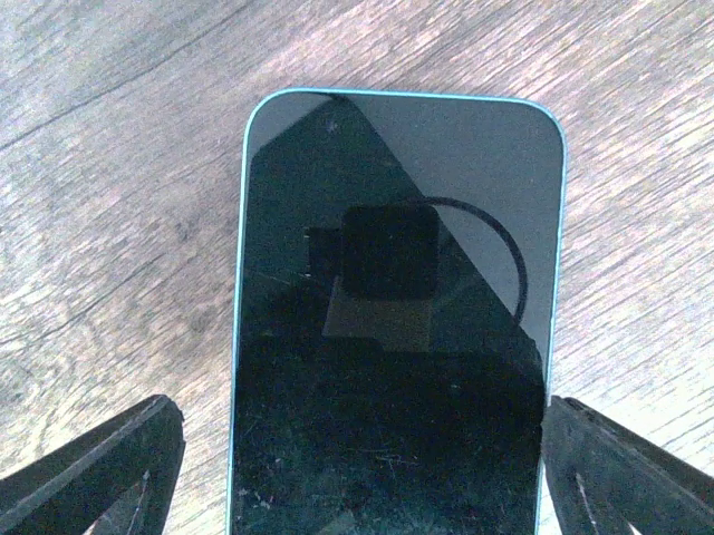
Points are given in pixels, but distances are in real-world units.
Prompt: Work out how far the spot at <209, 516> is from the spot at <228, 331>.
Response: ~49 mm

Prompt: How far off is the spot at <314, 149> from whoever took this picture?
Response: ~94 mm

Prompt: What depth does the camera see the spot at <36, 168> at?
Response: ~111 mm

Prompt: depth from camera for the spot at <209, 516>
Response: ~112 mm

Prompt: Let me know the depth of the spot at <235, 47>.
Response: ~106 mm

Prompt: How far away from the viewer does the spot at <228, 331> sit?
Response: ~109 mm

Prompt: What's the depth of the spot at <359, 297> in this frame?
Response: ~91 mm

